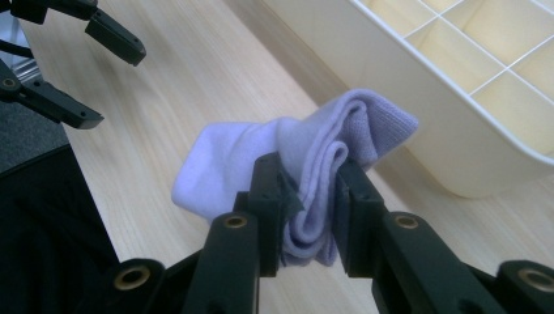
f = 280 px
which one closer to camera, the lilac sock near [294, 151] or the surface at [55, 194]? the lilac sock near [294, 151]
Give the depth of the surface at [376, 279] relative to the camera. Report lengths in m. It's 0.072 m away.
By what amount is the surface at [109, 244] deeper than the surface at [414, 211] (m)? Something like 0.094 m.
